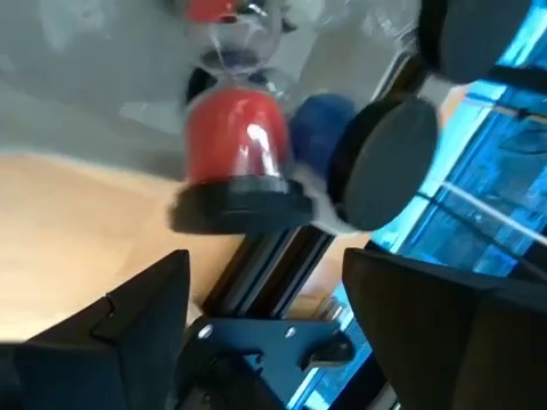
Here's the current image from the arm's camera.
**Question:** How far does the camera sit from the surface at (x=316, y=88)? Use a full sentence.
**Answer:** In this image, the depth of the surface at (x=316, y=88) is roughly 8.2 inches.

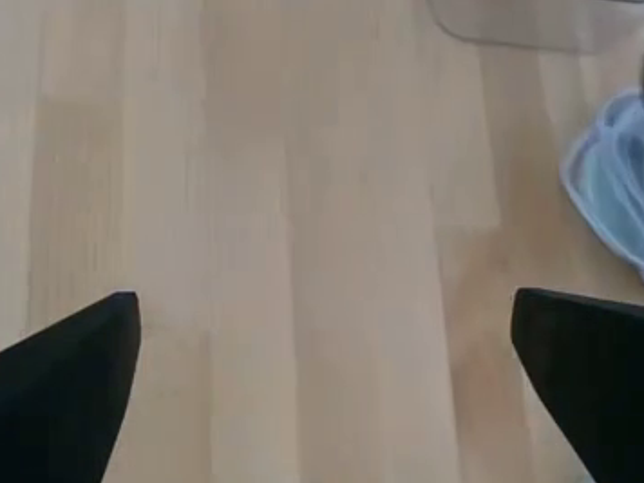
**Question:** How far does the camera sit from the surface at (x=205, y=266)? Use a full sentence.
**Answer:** In this image, the depth of the surface at (x=205, y=266) is roughly 12.8 inches.

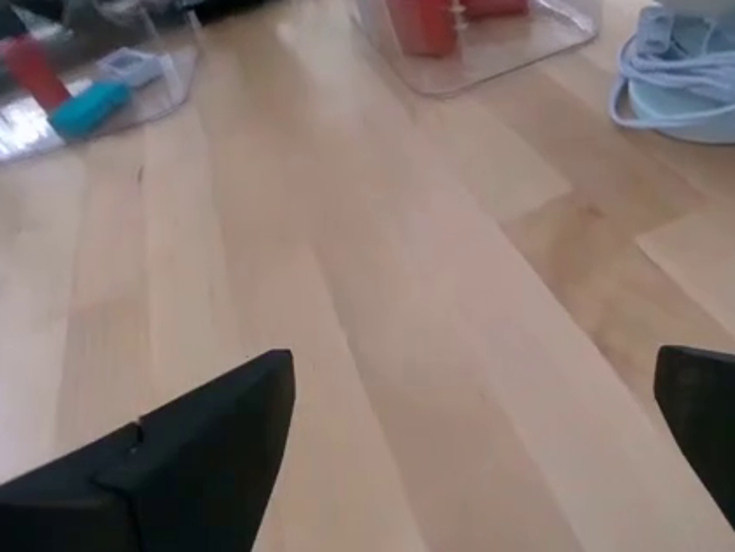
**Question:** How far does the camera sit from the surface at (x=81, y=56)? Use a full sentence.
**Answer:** In this image, the depth of the surface at (x=81, y=56) is roughly 25.2 inches.

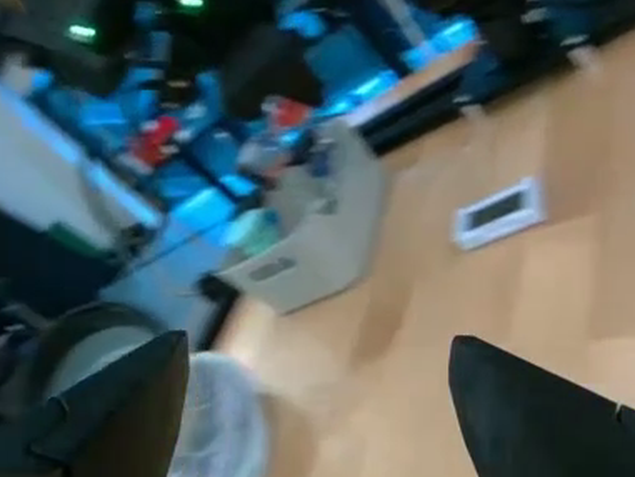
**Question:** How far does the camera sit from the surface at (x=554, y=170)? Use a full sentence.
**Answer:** In this image, the depth of the surface at (x=554, y=170) is roughly 16.7 inches.

